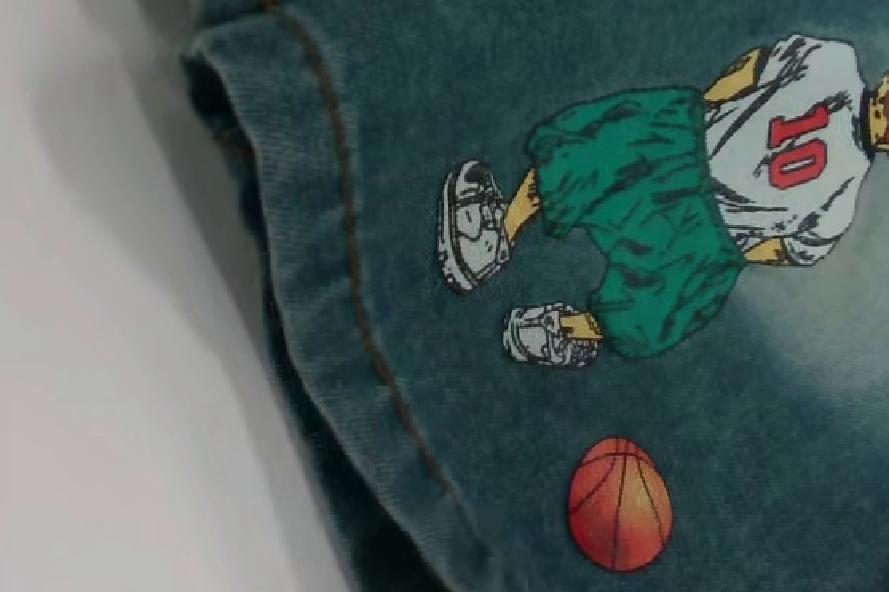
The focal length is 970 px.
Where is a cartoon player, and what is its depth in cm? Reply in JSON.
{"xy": [691, 184], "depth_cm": 23.6}
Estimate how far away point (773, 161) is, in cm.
25.3
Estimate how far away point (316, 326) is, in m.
0.175
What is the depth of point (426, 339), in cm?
18.7
